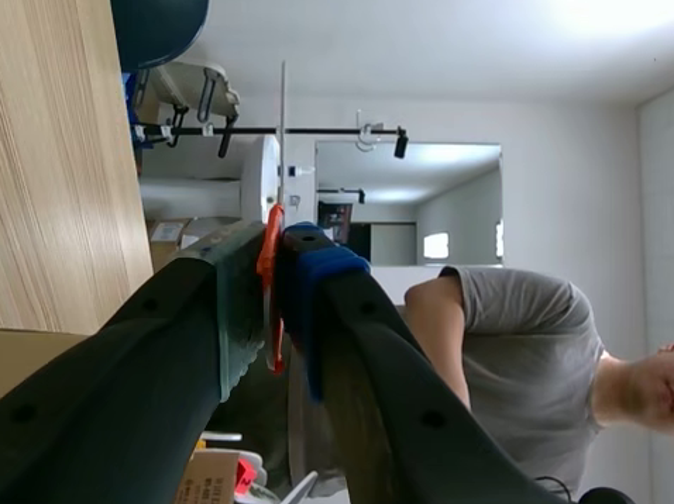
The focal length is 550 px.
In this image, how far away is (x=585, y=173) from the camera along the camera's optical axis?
2568 mm

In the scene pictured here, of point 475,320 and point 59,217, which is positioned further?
point 475,320

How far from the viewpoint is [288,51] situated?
2037 mm

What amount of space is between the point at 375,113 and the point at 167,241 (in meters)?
1.13

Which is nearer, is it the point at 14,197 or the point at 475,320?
the point at 14,197

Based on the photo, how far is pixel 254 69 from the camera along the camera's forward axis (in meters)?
2.20

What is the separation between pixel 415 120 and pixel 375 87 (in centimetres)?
27.1

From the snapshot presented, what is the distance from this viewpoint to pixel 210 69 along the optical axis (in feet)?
6.20

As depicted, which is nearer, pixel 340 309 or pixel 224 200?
pixel 340 309

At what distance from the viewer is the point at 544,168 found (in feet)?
8.41

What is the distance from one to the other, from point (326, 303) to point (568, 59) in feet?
7.61

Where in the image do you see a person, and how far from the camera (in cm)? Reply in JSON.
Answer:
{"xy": [530, 356], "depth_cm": 87.9}

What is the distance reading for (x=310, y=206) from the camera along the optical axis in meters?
2.55

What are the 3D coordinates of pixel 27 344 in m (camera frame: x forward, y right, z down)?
(0.182, -0.103, 0.031)

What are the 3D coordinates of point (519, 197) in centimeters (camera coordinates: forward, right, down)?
(256.6, 84.7, -25.4)

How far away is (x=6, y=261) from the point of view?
1.022 ft

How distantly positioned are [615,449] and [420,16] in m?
2.12

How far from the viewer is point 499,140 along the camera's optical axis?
2.56m
